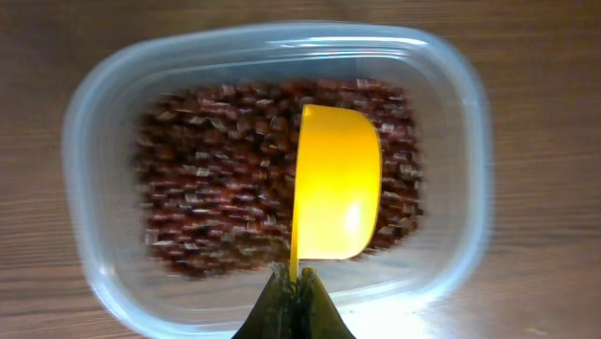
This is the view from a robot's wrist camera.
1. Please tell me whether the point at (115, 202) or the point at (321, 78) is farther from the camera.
The point at (321, 78) is the more distant one.
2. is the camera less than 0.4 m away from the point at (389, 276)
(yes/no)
yes
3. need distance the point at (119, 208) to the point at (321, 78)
It comes to 0.105 m.
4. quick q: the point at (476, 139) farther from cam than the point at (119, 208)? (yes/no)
yes
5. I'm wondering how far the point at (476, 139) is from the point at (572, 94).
About 0.079 m.
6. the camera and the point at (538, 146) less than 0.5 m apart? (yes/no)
yes
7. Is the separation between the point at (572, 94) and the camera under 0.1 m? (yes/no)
no
